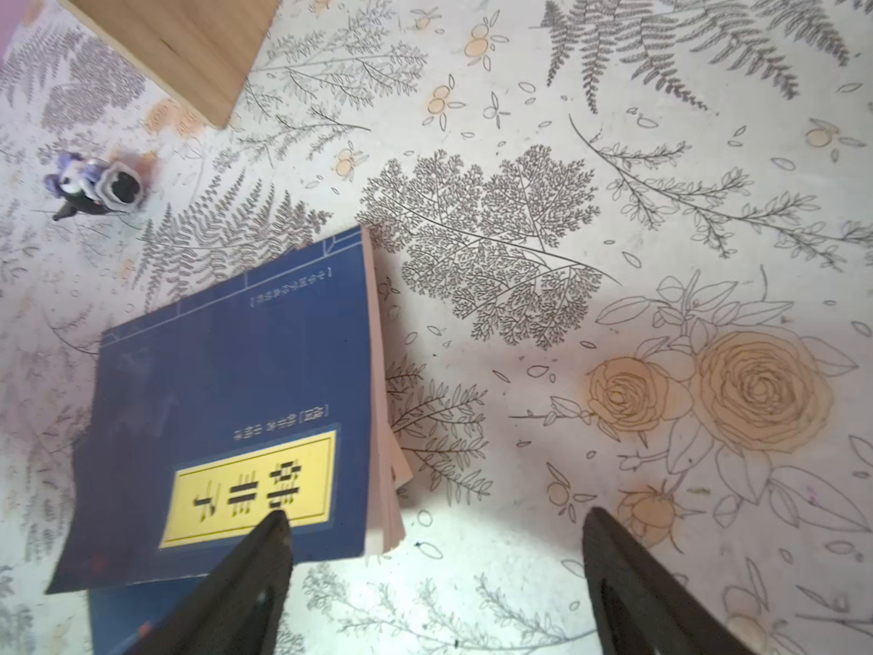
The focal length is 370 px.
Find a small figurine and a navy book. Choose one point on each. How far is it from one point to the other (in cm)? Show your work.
Small figurine: pixel (100, 186), depth ≈ 24.5 cm
Navy book: pixel (239, 416), depth ≈ 16.9 cm
Offset in the image plane ≈ 18.2 cm
Depth offset = 24.5 - 16.9 = 7.6 cm
Total distance = sqrt(offset in the image plane^2 + depth offset^2) = sqrt(18.2^2 + 7.6^2) = 19.7 cm
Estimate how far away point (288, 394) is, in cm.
16.2
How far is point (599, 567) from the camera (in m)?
0.086
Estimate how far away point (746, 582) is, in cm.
11.8
